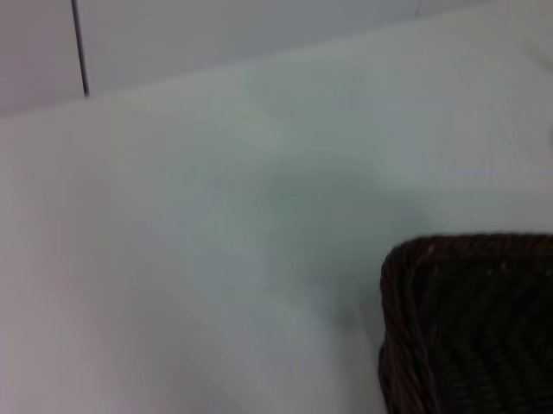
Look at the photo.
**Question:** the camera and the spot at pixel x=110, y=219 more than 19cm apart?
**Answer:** yes

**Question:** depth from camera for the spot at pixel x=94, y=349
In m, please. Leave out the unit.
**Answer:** 0.354

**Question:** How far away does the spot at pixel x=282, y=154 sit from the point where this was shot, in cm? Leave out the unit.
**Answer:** 48.6

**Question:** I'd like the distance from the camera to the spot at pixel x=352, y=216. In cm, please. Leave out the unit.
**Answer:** 45.2

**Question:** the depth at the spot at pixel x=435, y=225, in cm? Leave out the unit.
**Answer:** 45.7

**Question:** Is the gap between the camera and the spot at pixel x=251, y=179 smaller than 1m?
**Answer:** yes

